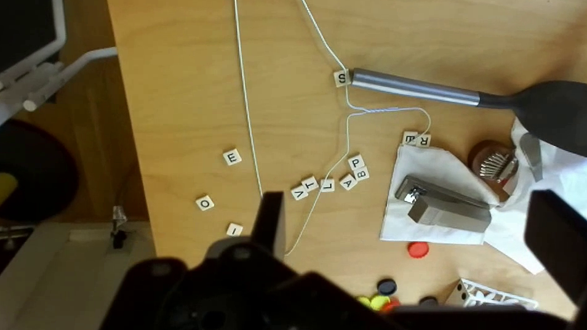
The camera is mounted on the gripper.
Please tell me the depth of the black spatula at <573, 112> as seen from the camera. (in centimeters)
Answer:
around 54.3 cm
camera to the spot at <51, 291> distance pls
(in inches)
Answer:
around 52.8 in
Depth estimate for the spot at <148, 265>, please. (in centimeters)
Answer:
around 11.0 cm
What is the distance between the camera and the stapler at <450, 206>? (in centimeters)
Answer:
around 59.3 cm
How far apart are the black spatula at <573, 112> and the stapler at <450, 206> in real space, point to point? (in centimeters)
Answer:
around 19.3 cm
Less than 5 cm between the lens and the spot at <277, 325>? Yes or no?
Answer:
no
